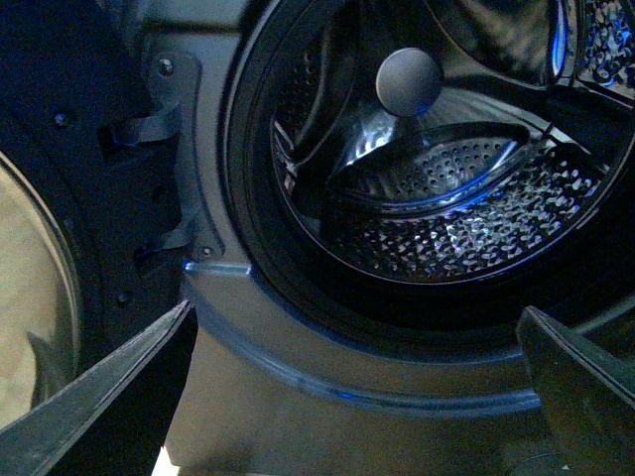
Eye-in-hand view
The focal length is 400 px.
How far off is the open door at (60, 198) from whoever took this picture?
The camera is 0.21 meters from the open door at (60, 198).
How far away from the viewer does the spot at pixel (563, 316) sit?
I'd say 0.37 meters.
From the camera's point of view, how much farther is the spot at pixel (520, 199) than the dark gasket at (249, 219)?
Roughly 0.29 meters.
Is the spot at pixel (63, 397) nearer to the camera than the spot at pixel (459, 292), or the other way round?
The spot at pixel (63, 397) is closer to the camera.
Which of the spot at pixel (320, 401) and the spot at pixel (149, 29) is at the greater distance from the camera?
The spot at pixel (320, 401) sits farther back.
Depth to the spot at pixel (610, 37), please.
It's about 0.49 meters away.
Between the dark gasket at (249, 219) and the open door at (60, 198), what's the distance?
Roughly 0.14 meters.
